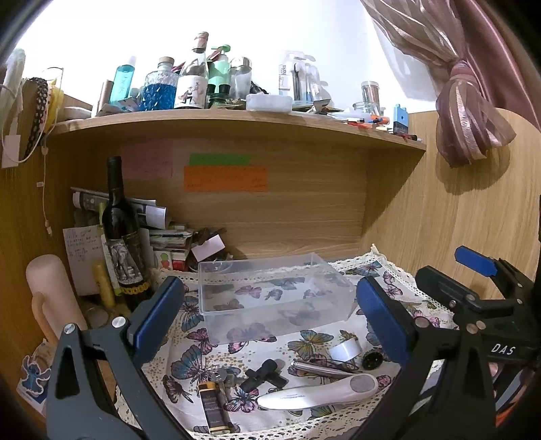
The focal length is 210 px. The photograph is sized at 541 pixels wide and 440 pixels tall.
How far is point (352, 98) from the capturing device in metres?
0.534

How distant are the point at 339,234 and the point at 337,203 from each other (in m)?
0.097

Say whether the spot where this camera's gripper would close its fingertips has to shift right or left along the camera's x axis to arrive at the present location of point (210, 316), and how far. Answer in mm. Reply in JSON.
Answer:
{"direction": "left", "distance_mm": 82}

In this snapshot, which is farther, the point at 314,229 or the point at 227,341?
the point at 314,229

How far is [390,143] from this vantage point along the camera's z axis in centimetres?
35.6

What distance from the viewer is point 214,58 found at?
34.5 cm

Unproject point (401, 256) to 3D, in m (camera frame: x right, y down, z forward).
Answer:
(0.342, 0.100, 0.457)

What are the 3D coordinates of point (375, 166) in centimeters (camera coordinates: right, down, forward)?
(31.2, -15.6, 55.3)

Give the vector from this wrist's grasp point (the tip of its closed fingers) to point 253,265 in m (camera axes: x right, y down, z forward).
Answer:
(-0.036, 0.066, 0.304)

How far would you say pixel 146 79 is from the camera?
24.1cm

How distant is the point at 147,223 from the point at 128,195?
0.149 meters

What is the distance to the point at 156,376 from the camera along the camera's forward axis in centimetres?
18.5

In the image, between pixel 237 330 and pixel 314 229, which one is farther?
pixel 314 229

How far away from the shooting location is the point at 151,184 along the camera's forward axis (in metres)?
0.442

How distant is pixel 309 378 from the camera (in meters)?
0.219

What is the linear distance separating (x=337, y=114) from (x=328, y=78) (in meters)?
0.257

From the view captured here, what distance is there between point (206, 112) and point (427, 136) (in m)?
0.465

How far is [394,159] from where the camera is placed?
1.547 ft

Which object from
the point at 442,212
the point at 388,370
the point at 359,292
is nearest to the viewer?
the point at 359,292

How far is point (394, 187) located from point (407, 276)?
236 millimetres

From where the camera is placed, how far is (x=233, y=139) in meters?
0.468

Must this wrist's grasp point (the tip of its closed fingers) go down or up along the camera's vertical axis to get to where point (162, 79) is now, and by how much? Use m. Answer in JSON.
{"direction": "up", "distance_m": 0.257}

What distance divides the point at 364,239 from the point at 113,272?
0.680m

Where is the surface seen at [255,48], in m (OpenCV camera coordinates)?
(-0.043, -0.466, 0.429)

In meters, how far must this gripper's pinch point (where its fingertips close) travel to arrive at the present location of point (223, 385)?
0.207

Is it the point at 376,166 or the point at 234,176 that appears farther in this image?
the point at 376,166

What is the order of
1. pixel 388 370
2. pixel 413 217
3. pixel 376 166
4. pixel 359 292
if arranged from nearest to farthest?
pixel 359 292, pixel 388 370, pixel 413 217, pixel 376 166
